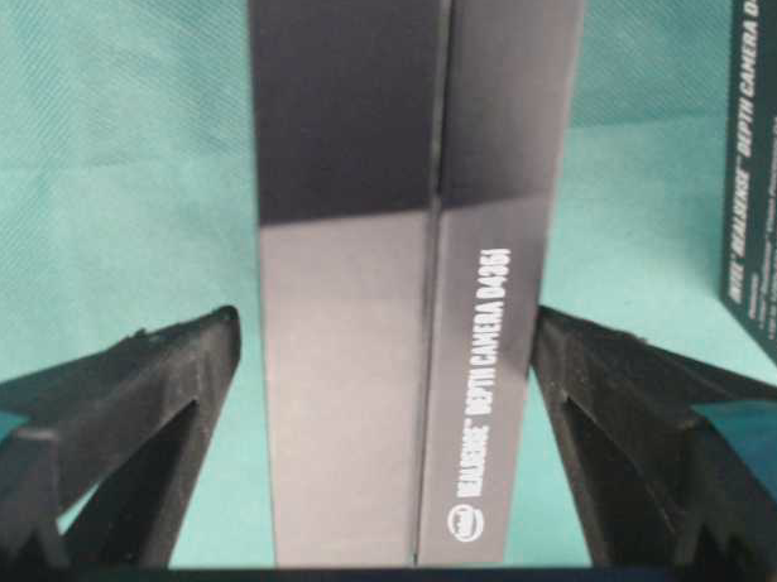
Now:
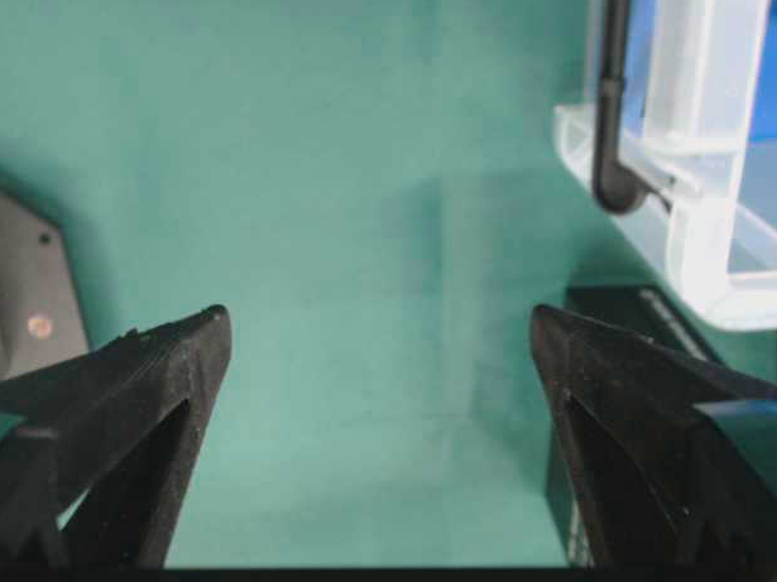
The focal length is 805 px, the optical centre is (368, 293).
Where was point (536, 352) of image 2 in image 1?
on the gripper
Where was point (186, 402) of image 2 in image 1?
on the gripper
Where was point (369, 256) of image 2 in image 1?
out of view
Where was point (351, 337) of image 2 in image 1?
out of view
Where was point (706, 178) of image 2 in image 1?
out of view
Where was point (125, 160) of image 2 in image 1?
out of view
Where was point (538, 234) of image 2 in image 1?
out of view
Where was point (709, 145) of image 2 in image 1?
out of view
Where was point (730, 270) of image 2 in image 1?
out of view
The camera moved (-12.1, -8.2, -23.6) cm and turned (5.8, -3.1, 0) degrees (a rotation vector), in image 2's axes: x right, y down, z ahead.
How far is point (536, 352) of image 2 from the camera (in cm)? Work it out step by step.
In image 1: it moves with the camera, so can't triangulate
Estimated depth ~ 15.7 cm
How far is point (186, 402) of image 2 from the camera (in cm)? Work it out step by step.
In image 1: it moves with the camera, so can't triangulate
Estimated depth ~ 14.2 cm
